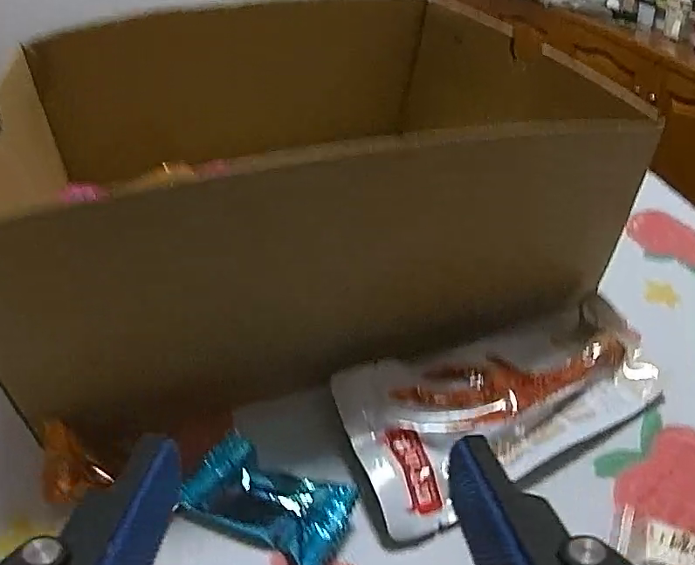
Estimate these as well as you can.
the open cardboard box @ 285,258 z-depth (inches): 7.3
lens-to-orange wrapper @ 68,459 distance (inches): 7.2
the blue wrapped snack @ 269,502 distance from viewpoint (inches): 7.3
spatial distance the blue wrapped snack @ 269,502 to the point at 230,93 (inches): 11.6
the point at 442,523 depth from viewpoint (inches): 7.8
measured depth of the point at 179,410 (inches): 8.6
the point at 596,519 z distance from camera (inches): 7.8
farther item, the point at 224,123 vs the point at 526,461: point at 224,123
